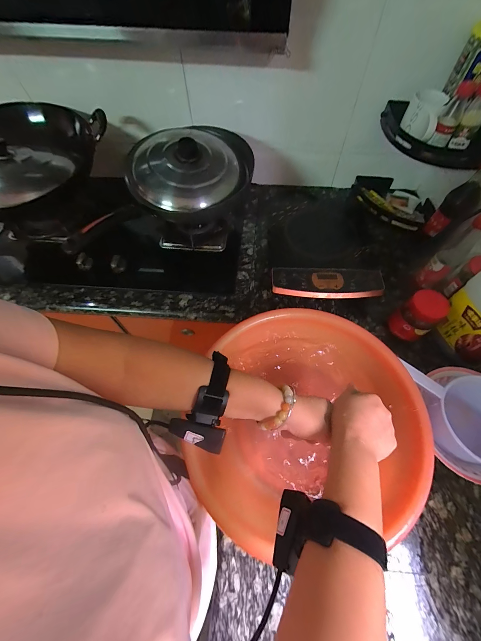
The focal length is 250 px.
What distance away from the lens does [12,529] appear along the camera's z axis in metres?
0.128

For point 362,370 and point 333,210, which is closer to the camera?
point 362,370

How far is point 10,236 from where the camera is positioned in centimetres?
76.3

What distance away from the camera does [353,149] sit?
83.3cm

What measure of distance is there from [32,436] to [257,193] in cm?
93.2

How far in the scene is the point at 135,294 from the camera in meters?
0.673

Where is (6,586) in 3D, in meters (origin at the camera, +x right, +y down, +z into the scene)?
(-0.107, 0.123, 0.115)

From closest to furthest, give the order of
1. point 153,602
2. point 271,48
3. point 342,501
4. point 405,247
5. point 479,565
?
1. point 153,602
2. point 342,501
3. point 479,565
4. point 271,48
5. point 405,247

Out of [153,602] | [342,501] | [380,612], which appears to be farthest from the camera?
[342,501]

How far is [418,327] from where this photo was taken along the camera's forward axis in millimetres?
528

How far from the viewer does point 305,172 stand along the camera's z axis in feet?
2.904

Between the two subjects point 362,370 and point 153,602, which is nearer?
point 153,602

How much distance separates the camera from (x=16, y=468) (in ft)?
0.461

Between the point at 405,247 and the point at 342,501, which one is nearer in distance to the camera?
the point at 342,501

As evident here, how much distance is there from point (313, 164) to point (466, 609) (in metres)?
1.116

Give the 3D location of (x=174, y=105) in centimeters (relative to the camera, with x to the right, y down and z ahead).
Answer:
(-22.5, -75.1, 93.6)

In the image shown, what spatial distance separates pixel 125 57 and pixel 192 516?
104.1cm

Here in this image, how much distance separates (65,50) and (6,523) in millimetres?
999

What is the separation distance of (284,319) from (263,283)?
0.218 metres

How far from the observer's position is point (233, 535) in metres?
0.321

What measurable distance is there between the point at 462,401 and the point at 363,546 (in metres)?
0.426

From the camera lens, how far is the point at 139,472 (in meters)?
0.188

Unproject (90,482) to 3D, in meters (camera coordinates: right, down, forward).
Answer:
(-0.094, 0.104, 0.159)
